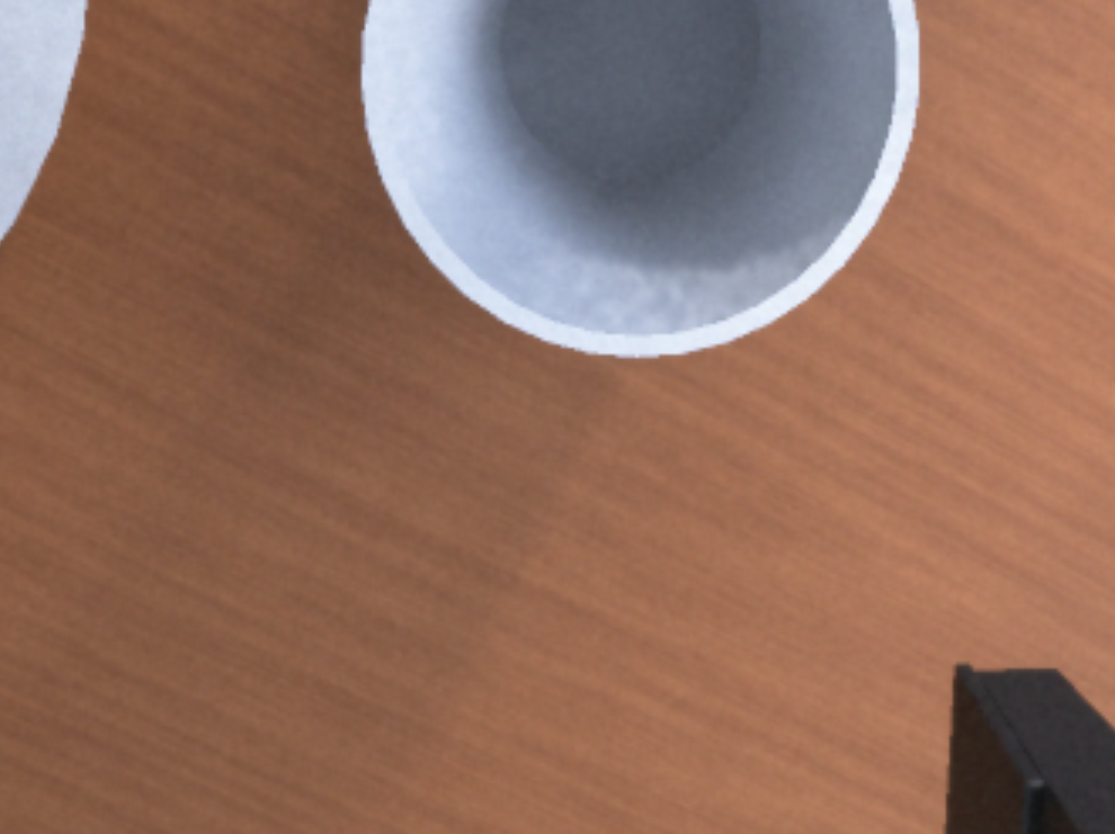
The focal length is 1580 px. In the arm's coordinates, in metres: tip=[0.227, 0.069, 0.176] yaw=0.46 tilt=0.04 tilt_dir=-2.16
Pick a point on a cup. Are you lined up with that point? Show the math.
Cup: at (640, 65)
Where the gripper would land: (499, 265)
Offset right in the image ≈ 0.027 m
Offset up in the image ≈ 0.036 m
Image right, in the arm's axes = (cos(yaw), sin(yaw)) = (cos(0.46), sin(0.46)) = (0.896, 0.444)
Image up, in the arm's axes = (-sin(yaw), cos(yaw)) = (-0.444, 0.896)
Move = offset right · image right + offset up · image up = 0.027 · (0.896, 0.444) + 0.036 · (-0.444, 0.896) = (0.008, 0.044) m
New position = tip + move = (0.227, 0.069) + (0.008, 0.044) = (0.235, 0.113) m
Distance to move = √(0.008² + 0.044²) = 0.045 m
Lined up (within 0.02 m)? 0.045 ≥ 0.02, so no
